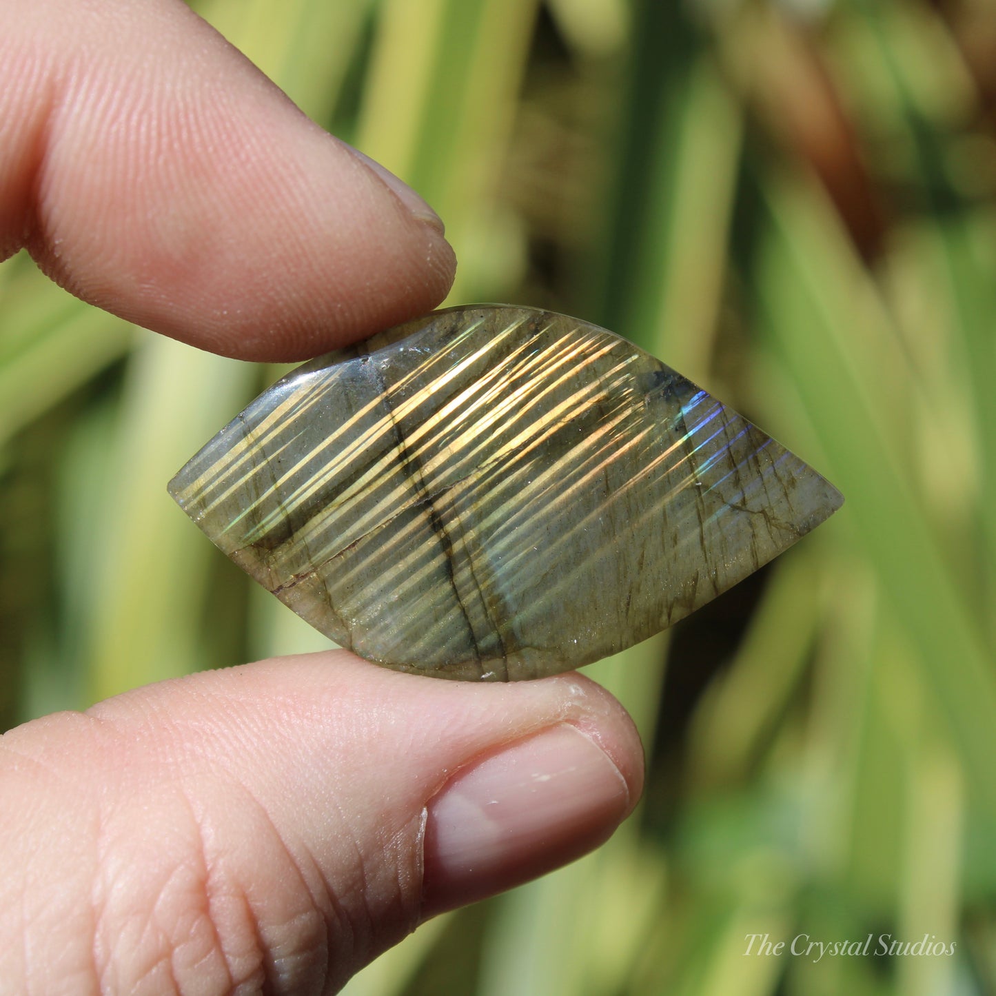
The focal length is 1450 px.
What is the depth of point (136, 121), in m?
0.103
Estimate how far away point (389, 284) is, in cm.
10.3
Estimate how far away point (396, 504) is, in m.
0.098
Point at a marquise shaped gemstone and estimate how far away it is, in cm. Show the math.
Pixel: (498, 495)
Edge pixels: (169, 490), (841, 500)
Size in the image = sqrt((841 - 169)^2 + (500 - 490)^2) = 672 px
Real size ≈ 4.6 cm
Depth = focal length * real size / size in the image = 1450 * 4.6 / 672 = 9.9 cm
